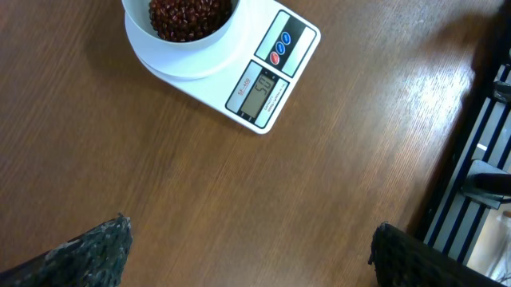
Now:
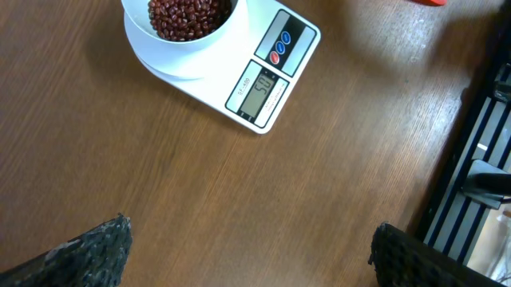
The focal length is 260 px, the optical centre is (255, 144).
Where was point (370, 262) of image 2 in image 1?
[369, 262]
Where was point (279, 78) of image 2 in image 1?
[279, 78]
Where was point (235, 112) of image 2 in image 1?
[236, 112]
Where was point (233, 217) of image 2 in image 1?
[233, 217]
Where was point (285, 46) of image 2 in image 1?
[285, 47]
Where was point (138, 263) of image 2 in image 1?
[139, 263]
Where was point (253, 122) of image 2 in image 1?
[253, 122]
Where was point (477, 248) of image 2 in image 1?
[477, 248]
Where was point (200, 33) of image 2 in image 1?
[201, 34]
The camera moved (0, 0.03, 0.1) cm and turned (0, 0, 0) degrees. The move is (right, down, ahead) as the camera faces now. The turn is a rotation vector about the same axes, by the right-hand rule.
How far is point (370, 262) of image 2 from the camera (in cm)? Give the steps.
Same point in image 1: (369, 262)
Lens distortion: small
Without the rotation = (369, 262) rotated by (0, 0, 0) degrees = (369, 262)
Disparity in x = 369 - 370 = -1 px, too small to triangulate
Depth by eye: about 32.7 cm
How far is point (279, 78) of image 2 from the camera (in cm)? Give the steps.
Same point in image 1: (279, 78)
Lens distortion: small
Without the rotation = (279, 78) rotated by (0, 0, 0) degrees = (279, 78)
Disparity in x = 279 - 279 = 0 px, too small to triangulate
Depth by eye: about 31.9 cm
